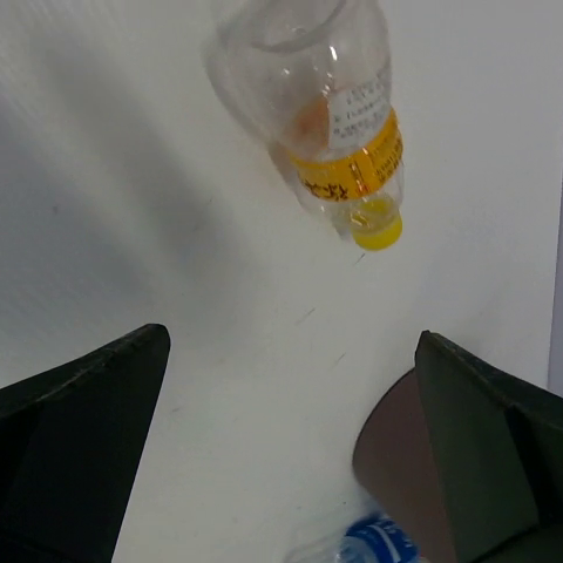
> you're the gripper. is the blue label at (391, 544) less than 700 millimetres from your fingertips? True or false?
True.
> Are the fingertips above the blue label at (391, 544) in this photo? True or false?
True.
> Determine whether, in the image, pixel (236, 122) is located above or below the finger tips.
Above.
